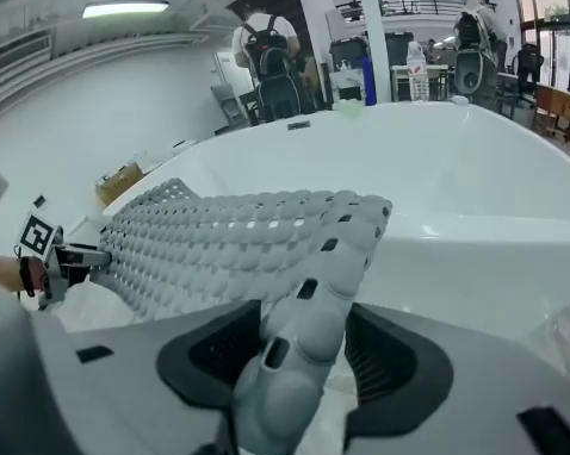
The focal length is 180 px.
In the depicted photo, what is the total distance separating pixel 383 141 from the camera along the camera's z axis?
1.894ft

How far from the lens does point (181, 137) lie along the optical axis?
3201 millimetres

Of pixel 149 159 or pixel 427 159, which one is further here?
pixel 149 159

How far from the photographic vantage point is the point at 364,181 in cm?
69.5

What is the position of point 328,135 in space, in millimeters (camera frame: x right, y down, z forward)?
(174, -382, 673)

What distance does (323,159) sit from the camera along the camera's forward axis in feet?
2.41

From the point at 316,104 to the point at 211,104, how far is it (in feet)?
8.54

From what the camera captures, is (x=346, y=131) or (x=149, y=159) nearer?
(x=346, y=131)

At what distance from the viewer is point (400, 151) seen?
562mm

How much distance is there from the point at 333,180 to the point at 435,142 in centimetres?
44.3

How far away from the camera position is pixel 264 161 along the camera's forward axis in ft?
2.88

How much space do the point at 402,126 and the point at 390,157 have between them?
0.413ft

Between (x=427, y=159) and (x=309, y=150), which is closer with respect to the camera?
(x=427, y=159)

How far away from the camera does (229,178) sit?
103.4 cm

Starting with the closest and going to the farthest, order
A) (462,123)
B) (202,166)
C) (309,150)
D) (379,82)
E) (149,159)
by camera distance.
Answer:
(462,123) → (309,150) → (202,166) → (379,82) → (149,159)

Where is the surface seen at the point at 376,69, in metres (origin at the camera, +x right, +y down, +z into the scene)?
(1.148, -2.087, 1.691)

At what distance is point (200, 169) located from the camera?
1.02m

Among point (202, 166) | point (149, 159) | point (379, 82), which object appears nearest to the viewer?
point (202, 166)

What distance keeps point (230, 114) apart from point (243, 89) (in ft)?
3.90

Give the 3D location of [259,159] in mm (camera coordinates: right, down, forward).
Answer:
(-136, -350, 887)

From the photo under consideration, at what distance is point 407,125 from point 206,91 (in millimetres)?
4581

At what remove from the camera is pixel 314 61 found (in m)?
2.13

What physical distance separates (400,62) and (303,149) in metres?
2.42
